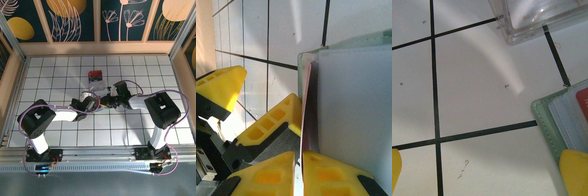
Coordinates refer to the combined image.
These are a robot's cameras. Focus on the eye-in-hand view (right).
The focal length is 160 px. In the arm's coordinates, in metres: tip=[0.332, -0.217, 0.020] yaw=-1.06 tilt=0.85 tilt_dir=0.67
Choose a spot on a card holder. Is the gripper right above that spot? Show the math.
Card holder: at (552, 122)
Going straight down, the gripper lands at: (484, 158)
Error right in the picture ≈ 0.045 m
Error up in the picture ≈ 0.021 m
Picture right, in the arm's axes = (cos(yaw), sin(yaw)) = (cos(-1.06), sin(-1.06)) = (0.489, -0.872)
Picture up, in the arm's axes = (-sin(yaw), cos(yaw)) = (0.872, 0.489)
Move = error right × picture right + error up × picture up = 0.045 × (0.489, -0.872) + 0.021 × (0.872, 0.489) = (0.040, -0.029) m
New position = tip + move = (0.332, -0.217) + (0.040, -0.029) = (0.372, -0.246) m
Length of the move = √(0.040² + (-0.029)²) = 0.049 m
Lined up (within 0.02 m)? 0.049 ≥ 0.02, so no
